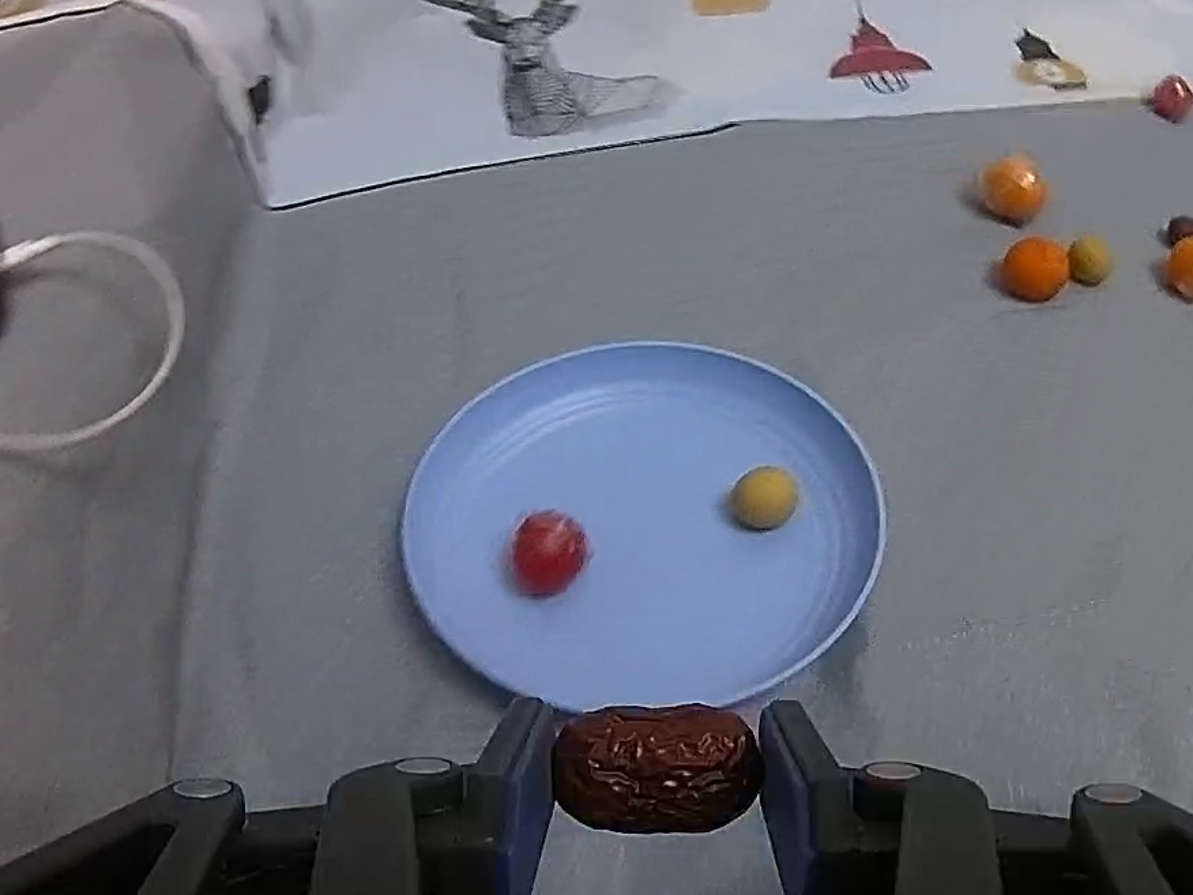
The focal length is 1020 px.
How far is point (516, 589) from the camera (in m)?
0.413
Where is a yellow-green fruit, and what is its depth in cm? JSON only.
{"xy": [764, 497], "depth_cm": 42.3}
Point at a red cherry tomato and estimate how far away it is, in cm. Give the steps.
Location: (550, 552)
Edge pixels: (548, 510), (548, 597)
Size in the image = 597 - 510 = 87 px
Real size ~ 3.5 cm
Distance from the camera = focal length * real size / size in the image = 1020 * 3.5 / 87 = 41.0 cm
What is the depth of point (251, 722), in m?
0.381
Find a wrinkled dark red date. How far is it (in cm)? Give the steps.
Location: (659, 770)
Edge pixels: (656, 709), (656, 834)
Size in the image = 834 - 709 = 125 px
Real size ~ 1.7 cm
Distance from the camera = focal length * real size / size in the image = 1020 * 1.7 / 125 = 13.9 cm
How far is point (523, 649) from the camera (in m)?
0.395
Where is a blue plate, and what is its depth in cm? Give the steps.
Location: (693, 429)
Edge pixels: (400, 529), (884, 521)
Size in the image = sqrt((884 - 400)**2 + (529 - 521)**2) = 484 px
Real size ~ 20.1 cm
Distance from the camera = focal length * real size / size in the image = 1020 * 20.1 / 484 = 42.4 cm
